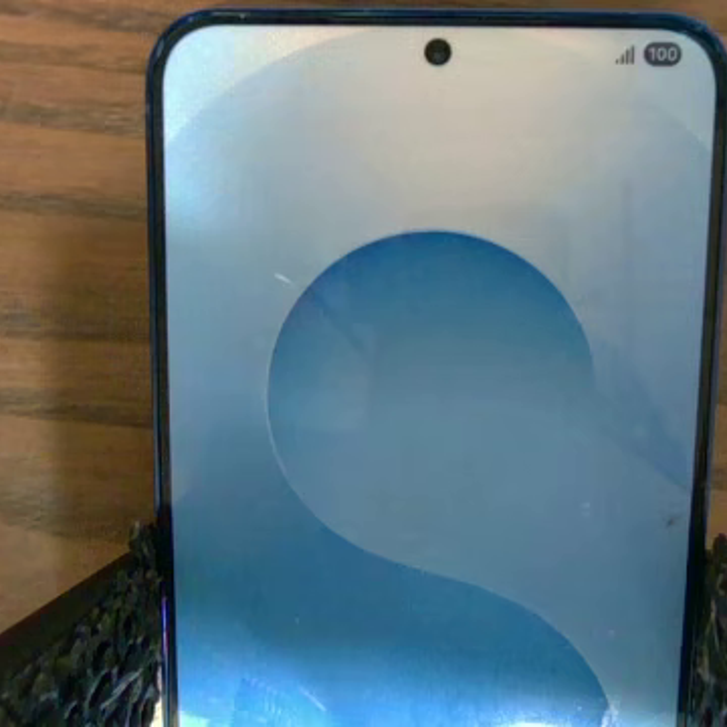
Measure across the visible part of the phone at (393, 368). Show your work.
Real size ≈ 7.5 cm
Opposite edges: (154, 368), (713, 368)
Size in the image = 713 - 154 = 559 px
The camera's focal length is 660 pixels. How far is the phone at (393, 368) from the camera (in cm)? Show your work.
Distance = focal length * real size / size in the image = 660 * 7.5 / 559 = 8.9 cm
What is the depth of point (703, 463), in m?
0.09
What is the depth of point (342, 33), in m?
0.08
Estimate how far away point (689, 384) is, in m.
0.09
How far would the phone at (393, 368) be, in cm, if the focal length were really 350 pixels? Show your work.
Distance = focal length * real size / size in the image = 350 * 7.5 / 559 = 4.7 cm
